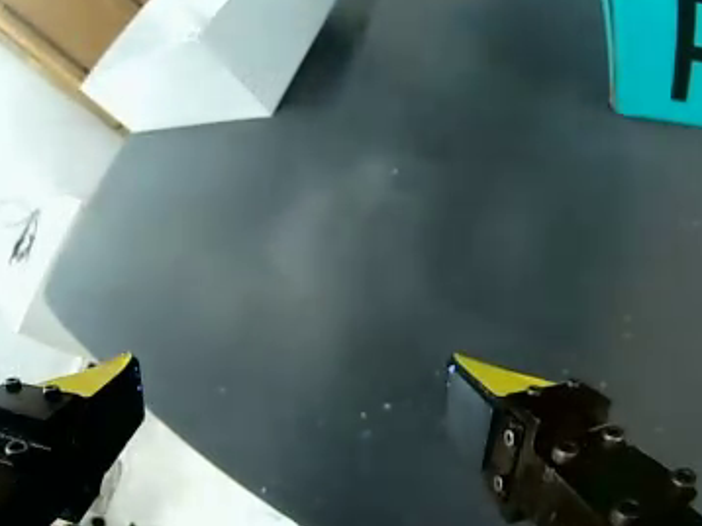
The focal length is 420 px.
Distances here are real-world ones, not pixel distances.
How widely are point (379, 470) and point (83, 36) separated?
59.53 inches

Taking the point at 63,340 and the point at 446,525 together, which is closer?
the point at 446,525

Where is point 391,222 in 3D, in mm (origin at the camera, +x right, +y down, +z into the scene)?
(33, -32, 337)

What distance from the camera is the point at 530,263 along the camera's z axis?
0.887 feet

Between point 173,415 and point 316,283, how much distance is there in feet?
0.620

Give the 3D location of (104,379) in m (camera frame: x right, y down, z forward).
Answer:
(-0.059, 0.031, 0.087)

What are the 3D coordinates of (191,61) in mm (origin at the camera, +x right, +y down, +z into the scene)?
(-180, -230, 410)

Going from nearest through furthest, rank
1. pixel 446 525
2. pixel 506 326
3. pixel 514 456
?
pixel 514 456 → pixel 446 525 → pixel 506 326

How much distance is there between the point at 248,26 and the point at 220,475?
1204mm

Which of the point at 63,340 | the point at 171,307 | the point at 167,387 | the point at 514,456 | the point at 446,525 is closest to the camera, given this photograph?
the point at 514,456

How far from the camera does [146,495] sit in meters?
1.203

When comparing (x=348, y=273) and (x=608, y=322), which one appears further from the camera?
(x=348, y=273)

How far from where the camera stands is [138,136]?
65.3cm

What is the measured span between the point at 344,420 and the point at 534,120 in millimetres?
280

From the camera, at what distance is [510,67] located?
1.129ft

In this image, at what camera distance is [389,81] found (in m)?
0.411

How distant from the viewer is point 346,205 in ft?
1.203

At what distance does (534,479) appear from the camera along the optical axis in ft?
0.220

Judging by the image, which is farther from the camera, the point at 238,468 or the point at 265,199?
the point at 265,199

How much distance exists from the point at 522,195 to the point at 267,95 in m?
0.326

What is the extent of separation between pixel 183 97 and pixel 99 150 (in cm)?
112.2

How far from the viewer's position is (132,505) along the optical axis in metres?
1.212

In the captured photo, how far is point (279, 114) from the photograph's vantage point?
474 millimetres
